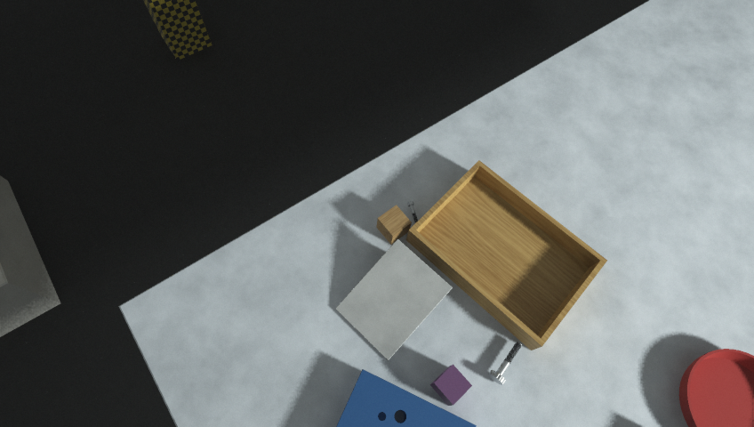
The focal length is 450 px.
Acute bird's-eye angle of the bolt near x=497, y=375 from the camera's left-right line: 51°
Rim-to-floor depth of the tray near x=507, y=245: 0.029m
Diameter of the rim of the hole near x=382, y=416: 0.009m
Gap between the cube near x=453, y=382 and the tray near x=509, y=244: 0.084m
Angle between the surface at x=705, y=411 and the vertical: 90°
